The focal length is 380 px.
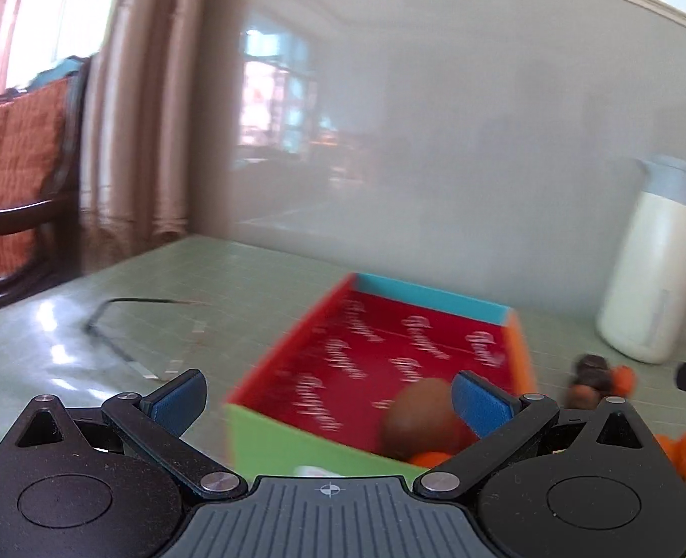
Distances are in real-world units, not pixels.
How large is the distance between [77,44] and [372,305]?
125.4 cm

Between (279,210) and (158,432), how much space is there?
584 mm

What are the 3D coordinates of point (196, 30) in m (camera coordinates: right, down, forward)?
(-0.257, -0.444, 0.527)

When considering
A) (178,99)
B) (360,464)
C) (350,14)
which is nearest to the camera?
(360,464)

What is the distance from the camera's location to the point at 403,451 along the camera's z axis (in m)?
0.203

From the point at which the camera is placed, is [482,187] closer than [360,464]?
No

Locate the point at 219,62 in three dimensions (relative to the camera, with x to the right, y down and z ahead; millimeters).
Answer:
(-227, -404, 590)

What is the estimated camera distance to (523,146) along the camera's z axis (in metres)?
0.472

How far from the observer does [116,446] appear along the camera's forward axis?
0.076 meters

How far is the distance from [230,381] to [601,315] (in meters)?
0.475

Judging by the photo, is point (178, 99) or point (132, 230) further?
point (132, 230)

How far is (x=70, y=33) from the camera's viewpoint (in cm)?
81.6

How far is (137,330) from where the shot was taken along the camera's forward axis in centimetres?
31.3

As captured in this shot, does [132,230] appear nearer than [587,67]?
No

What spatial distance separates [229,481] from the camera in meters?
0.059

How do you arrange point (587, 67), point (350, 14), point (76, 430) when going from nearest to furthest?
1. point (76, 430)
2. point (587, 67)
3. point (350, 14)

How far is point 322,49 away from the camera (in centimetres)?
52.7

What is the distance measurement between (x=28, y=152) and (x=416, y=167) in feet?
2.803

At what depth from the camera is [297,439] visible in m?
0.159

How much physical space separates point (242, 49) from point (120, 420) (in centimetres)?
67.9

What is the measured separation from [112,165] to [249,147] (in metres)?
0.246

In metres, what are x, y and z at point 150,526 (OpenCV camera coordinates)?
(-0.030, 0.039, 0.043)

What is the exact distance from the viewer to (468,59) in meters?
0.461
